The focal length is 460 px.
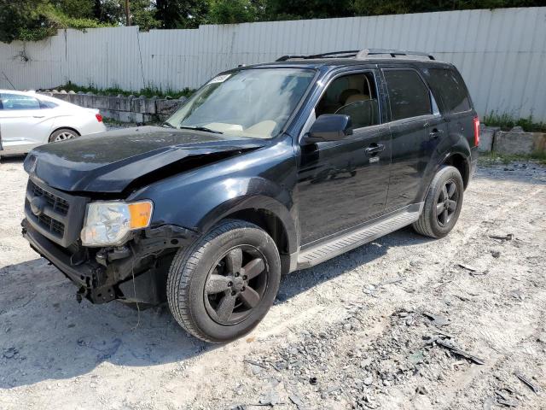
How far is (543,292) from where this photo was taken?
3.96m

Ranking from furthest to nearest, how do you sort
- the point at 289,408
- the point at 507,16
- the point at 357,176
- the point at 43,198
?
the point at 507,16 > the point at 357,176 > the point at 43,198 > the point at 289,408

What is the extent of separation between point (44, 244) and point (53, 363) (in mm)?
807

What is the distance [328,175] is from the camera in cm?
366

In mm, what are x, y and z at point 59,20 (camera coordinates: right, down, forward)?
(-8629, -7458, 18500)

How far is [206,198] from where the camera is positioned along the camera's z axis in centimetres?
287

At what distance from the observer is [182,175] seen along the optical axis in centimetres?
289

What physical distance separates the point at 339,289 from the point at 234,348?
1.22m

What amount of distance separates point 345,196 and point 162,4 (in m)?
29.4

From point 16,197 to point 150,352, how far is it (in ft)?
15.2

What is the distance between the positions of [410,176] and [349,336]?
1.92 metres

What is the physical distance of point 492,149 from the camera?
9531 millimetres

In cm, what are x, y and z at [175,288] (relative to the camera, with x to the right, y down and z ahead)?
(-61, 52, 284)

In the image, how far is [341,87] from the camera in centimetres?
396

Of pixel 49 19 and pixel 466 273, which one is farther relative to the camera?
pixel 49 19

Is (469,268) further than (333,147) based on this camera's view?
Yes

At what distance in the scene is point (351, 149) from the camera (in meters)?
3.83

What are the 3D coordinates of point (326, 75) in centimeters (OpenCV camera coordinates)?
(44, -107, 379)

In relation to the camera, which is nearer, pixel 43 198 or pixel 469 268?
pixel 43 198

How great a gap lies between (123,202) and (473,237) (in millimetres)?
4101

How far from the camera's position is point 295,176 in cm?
343

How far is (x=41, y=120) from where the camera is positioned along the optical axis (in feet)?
29.3

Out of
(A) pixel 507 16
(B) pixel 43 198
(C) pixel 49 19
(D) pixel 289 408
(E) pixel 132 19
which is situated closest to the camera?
(D) pixel 289 408
